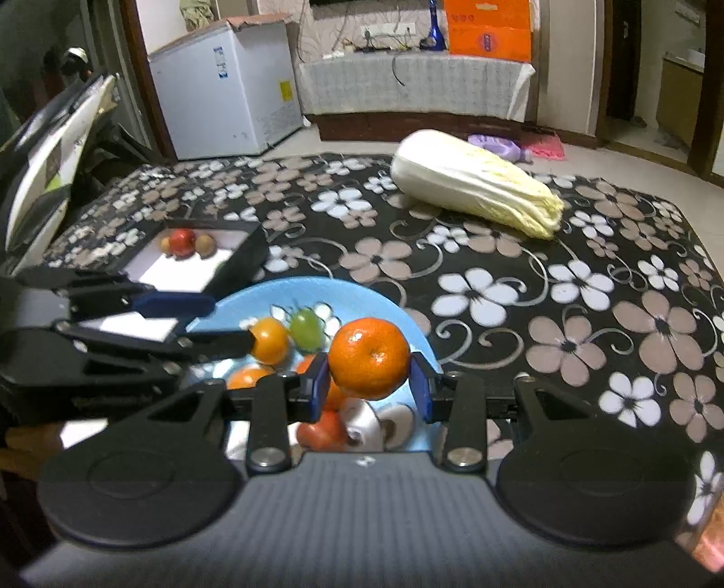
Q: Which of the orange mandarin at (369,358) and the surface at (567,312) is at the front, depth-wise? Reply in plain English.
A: Comparing the orange mandarin at (369,358) and the surface at (567,312), the smaller distance from the camera belongs to the orange mandarin at (369,358).
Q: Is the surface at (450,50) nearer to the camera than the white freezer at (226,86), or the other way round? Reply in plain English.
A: Between the white freezer at (226,86) and the surface at (450,50), the one closer to the camera is the surface at (450,50).
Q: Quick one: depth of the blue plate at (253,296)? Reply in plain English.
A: The range from the camera to the blue plate at (253,296) is 0.27 m.
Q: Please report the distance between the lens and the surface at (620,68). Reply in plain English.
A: The range from the camera to the surface at (620,68) is 1.77 m.
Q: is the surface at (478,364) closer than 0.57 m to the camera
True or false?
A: True
